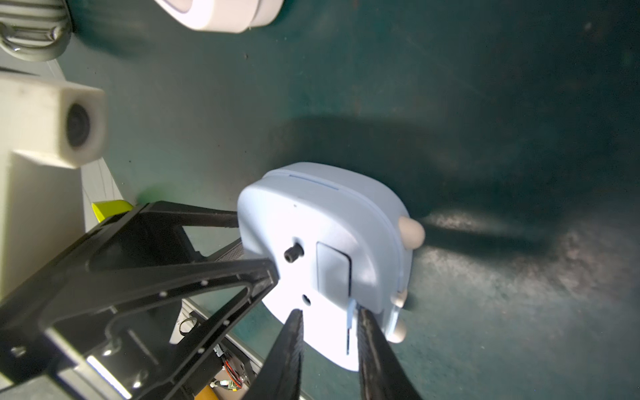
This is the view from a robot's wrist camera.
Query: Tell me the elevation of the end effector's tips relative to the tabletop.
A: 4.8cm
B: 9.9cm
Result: A
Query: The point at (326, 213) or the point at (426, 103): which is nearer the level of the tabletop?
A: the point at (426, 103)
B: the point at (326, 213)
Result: A
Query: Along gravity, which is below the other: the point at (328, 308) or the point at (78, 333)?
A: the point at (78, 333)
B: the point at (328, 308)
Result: B
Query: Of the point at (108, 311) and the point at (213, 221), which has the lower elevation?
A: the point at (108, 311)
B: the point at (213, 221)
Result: B
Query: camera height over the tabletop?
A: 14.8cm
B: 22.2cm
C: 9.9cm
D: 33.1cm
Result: C
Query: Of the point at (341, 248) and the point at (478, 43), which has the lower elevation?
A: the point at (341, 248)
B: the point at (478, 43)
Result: B
